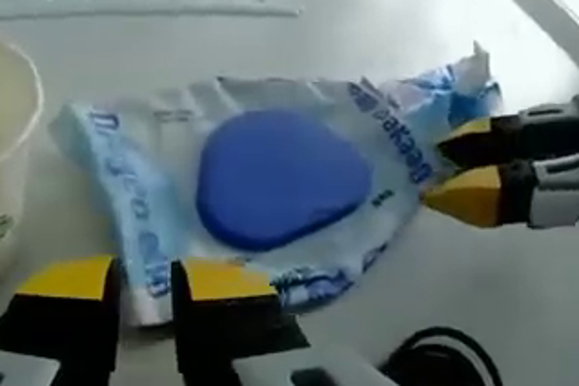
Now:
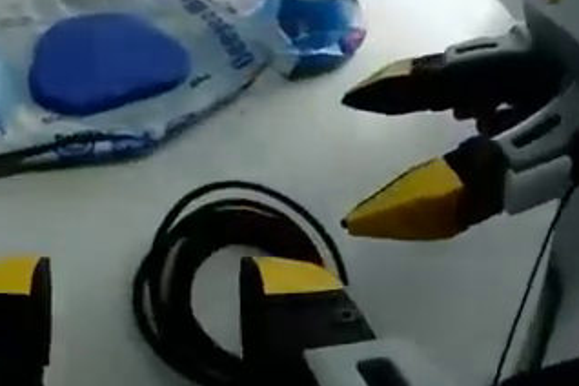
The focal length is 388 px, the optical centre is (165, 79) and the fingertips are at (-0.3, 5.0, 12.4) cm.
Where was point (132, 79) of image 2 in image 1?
[317, 201]
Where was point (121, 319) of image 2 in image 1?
out of view
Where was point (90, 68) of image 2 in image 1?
[273, 187]
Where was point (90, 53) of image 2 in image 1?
[270, 167]
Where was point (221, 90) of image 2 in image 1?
[404, 210]
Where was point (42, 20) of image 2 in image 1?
[206, 116]
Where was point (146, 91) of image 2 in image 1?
[332, 216]
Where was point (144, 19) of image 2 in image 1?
[316, 118]
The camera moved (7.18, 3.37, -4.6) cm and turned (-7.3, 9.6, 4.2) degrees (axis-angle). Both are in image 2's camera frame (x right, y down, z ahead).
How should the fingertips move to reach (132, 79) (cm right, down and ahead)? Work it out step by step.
In image 1: (317, 201)
Lens distortion: too large to triangulate
Depth ≈ 24.2 cm
Right of the camera = (x − centre x) × depth ÷ focal length = (132 − 165) × 24.2 ÷ 388 = -2.1 cm
Down from the camera = (y − centre y) × depth ÷ focal length = (79 − 79) × 24.2 ÷ 388 = 0.0 cm
From the fingertips = (right, down, depth) − fingertips = (-2.1, 0.0, 24.2) − (-0.3, 5.0, 12.4) = (-1.8, -5.0, 11.8) cm
Is that point where the fingertips would close? no
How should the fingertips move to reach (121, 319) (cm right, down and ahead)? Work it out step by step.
In image 1: out of view, so can't triangulate
Depth ≈ 15.5 cm
Right of the camera ≈ -2.1 cm
Down from the camera ≈ 11.2 cm
From the fingertips = (right, down, depth) − fingertips = (-2.1, 11.2, 15.5) − (-0.3, 5.0, 12.4) = (-1.8, 6.2, 3.1) cm
Is that point where the fingertips would close? no
